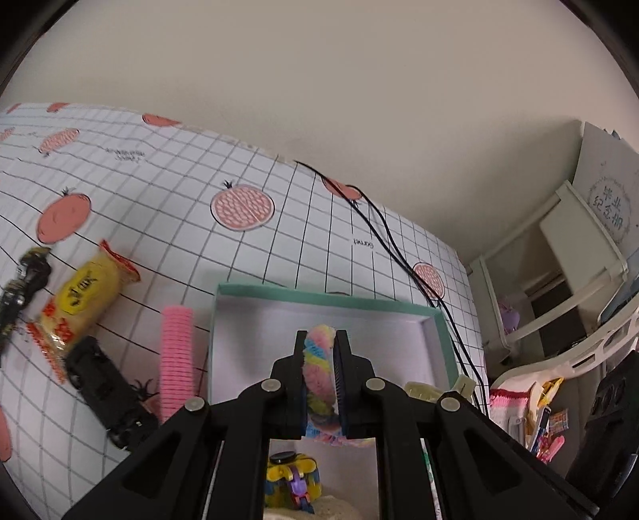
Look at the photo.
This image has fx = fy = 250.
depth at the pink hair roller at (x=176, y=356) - 122 mm
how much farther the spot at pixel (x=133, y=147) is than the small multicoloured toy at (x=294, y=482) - 107 mm
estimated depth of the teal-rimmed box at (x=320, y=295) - 189 mm
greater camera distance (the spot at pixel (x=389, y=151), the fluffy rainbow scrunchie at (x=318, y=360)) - the spot at pixel (x=389, y=151)
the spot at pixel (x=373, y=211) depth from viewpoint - 339 mm
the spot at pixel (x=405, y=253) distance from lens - 324 mm
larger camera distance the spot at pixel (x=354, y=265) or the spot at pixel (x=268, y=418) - the spot at pixel (x=354, y=265)
